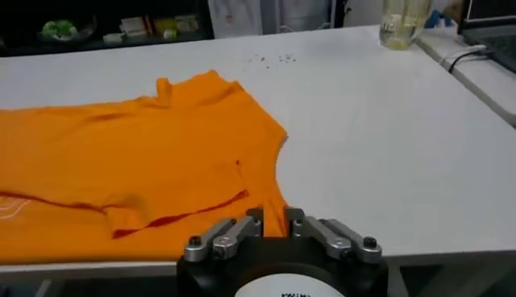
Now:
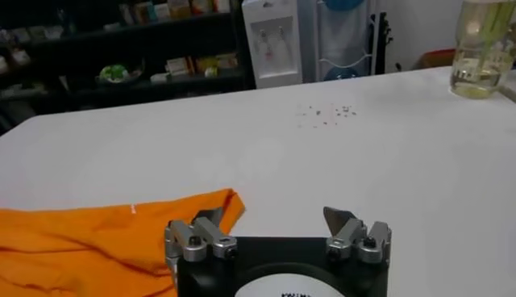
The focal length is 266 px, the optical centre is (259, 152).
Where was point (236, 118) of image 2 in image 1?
[185, 63]
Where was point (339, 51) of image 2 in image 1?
[300, 19]
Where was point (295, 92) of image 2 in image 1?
[244, 42]
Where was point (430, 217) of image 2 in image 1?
[342, 135]
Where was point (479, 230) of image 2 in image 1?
[376, 142]
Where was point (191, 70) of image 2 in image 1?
[149, 31]
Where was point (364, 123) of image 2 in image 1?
[302, 68]
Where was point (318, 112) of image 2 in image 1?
[262, 58]
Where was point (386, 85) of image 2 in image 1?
[327, 38]
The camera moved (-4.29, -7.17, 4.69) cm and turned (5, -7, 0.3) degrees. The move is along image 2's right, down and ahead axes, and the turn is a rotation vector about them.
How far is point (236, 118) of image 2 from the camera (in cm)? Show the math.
In image 1: (185, 63)
Lens distortion: small
Corrected for the turn = (185, 63) rotated by (-5, 7, -0.3) degrees = (220, 90)
Disparity in y = 90 - 118 = -28 px
Pixels from centre = 90 - 152 = -62 px
Depth = (focal length · move down - pixels from centre · move ahead) / disparity = (266 · (-7.17) - (-62) · 4.69) / (-28) = (-1907.22 - (-290.78)) / (-28) = -1616.44 / (-28) = 57.7 cm
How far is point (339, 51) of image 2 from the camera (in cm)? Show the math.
In image 1: (300, 19)
Lens distortion: small
Corrected for the turn = (300, 19) rotated by (-5, 7, -0.3) degrees = (331, 44)
Disparity in x = 331 - 339 = -8 px, too small to triangulate
Depth by eye ≈ 186.4 cm
